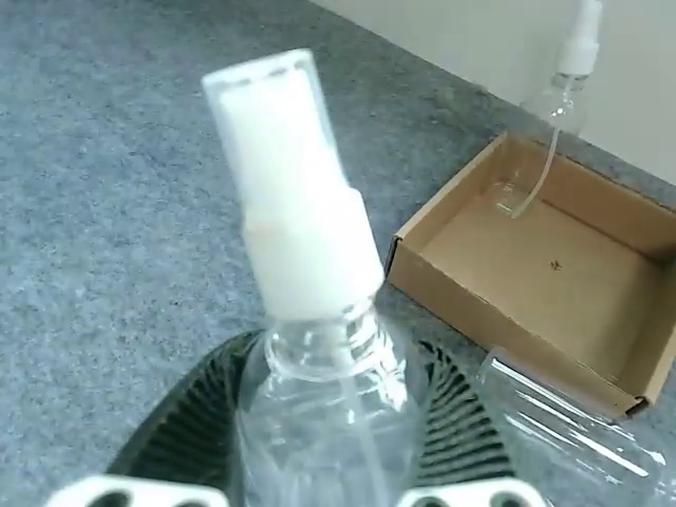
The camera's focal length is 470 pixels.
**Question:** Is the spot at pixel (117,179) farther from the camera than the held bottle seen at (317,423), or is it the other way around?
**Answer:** the spot at pixel (117,179)

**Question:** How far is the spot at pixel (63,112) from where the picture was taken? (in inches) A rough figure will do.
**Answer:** 15 in

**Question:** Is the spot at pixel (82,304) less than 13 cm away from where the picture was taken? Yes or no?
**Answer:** no

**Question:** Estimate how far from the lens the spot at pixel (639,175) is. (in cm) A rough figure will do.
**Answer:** 42 cm

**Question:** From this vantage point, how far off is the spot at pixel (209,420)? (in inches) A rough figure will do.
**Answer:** 4 in

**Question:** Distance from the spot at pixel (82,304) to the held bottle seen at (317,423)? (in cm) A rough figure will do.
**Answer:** 23 cm

